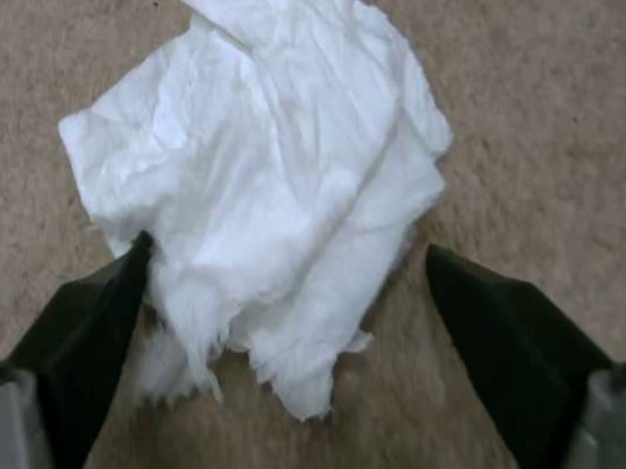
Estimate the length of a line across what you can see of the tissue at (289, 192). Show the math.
Physical size ≈ 12.1 cm
Edges: (108, 247), (449, 144)
Size in pixels = √((449 - 108)² + (247 - 144)²) = 356 px
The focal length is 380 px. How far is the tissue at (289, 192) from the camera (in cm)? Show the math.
Depth = focal length · physical size / size in pixels = 380 · 12.1 / 356 = 12.9 cm
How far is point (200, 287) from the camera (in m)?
0.119
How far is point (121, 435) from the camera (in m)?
0.127
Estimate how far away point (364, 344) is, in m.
0.122
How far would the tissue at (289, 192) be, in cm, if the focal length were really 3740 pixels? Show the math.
Depth = focal length · physical size / size in pixels = 3740 · 12.1 / 356 = 127.1 cm
